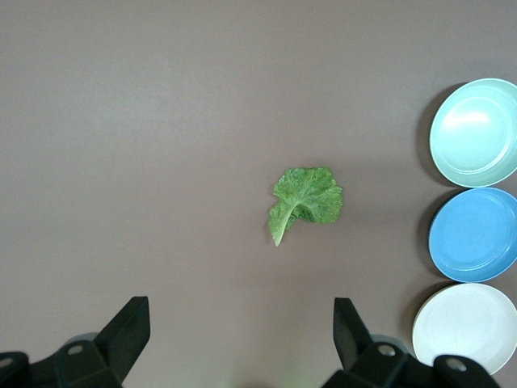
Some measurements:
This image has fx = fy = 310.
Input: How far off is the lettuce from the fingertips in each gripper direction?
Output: right: 10.1 centimeters, up: 3.0 centimeters, forward: 43.3 centimeters
